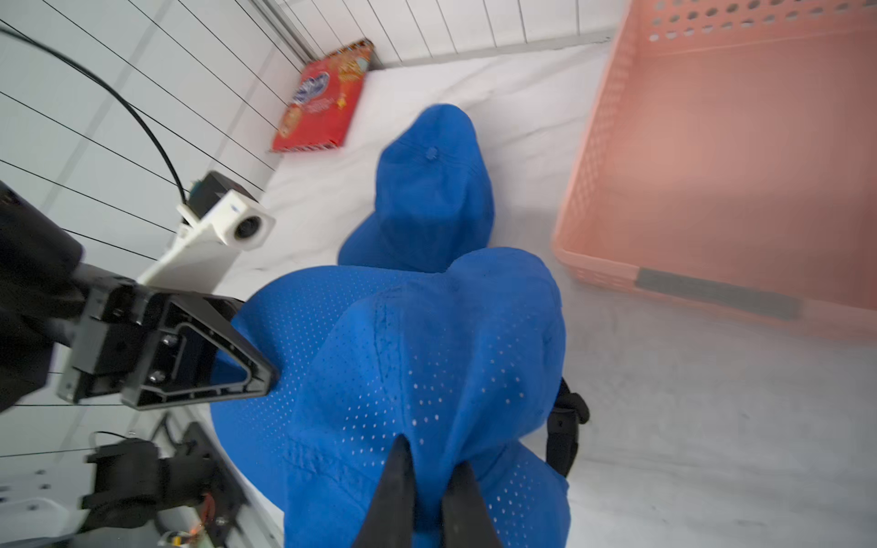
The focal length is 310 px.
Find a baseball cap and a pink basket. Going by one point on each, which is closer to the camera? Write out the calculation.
Baseball cap: pixel (430, 221), depth ≈ 34.5 cm
Pink basket: pixel (720, 206), depth ≈ 27.7 cm
Depths: 27.7 < 34.5
Closer: pink basket
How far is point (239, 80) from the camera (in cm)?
65.4
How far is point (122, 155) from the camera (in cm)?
54.2
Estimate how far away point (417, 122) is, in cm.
37.7
